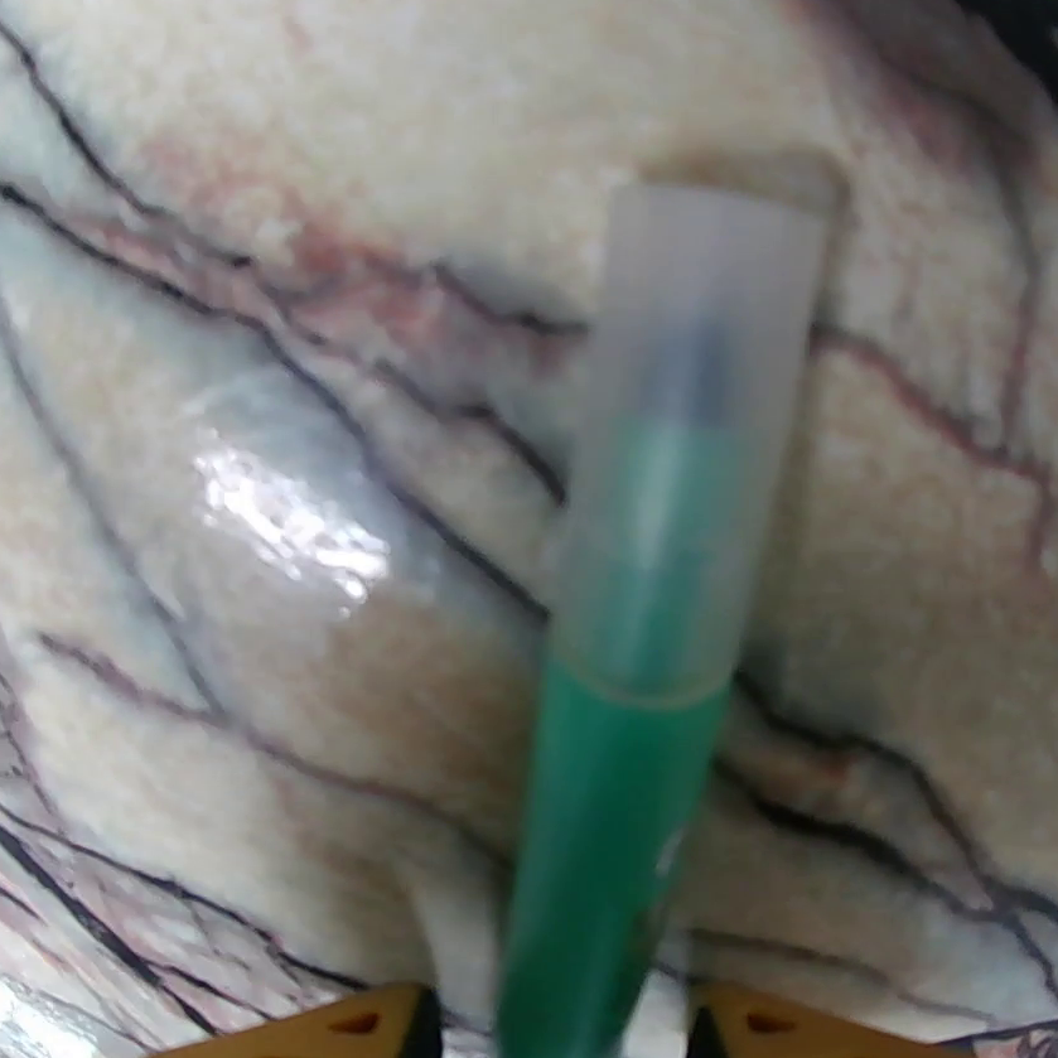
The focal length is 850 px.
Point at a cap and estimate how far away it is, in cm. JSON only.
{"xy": [699, 423], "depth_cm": 6.0}
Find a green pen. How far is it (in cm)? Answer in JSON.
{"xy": [597, 842], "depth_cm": 6.8}
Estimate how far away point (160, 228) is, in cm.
6.4
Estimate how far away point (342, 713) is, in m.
0.079
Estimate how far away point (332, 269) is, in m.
0.064
